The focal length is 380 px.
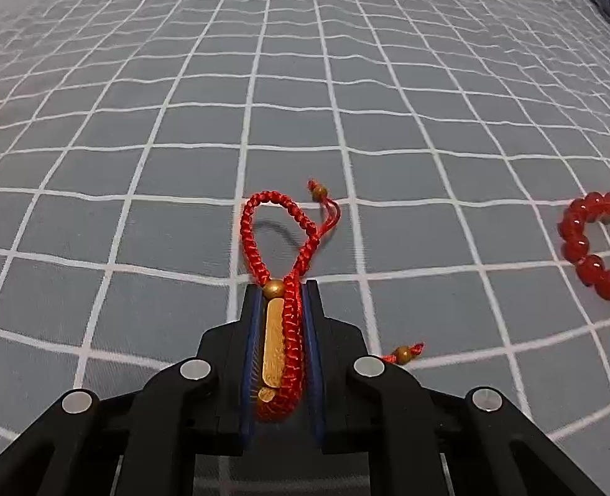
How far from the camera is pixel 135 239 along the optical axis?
14.2cm

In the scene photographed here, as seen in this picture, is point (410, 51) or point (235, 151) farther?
point (410, 51)

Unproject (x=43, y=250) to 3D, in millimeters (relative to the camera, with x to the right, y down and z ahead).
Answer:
(-109, 4, 133)

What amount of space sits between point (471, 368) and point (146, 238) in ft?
0.43

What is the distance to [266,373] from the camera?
0.10m

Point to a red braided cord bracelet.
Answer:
(281, 262)

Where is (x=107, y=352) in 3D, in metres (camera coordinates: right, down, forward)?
(-0.065, 0.037, 0.113)

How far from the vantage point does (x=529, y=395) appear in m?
0.11

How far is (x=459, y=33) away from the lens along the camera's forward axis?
0.33 meters

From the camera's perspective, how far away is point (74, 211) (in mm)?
147

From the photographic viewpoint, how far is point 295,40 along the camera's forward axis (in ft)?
0.89

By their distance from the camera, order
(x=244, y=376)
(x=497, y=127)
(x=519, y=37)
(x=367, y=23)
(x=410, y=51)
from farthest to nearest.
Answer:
1. (x=519, y=37)
2. (x=367, y=23)
3. (x=410, y=51)
4. (x=497, y=127)
5. (x=244, y=376)

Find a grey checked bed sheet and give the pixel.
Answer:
(283, 60)

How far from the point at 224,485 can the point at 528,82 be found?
1.170 ft

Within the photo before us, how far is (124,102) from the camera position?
0.20m

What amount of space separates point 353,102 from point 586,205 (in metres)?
0.15

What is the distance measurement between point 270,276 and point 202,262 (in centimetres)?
2.6

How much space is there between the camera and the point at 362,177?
17.4 cm

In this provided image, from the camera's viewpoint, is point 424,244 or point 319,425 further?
point 424,244
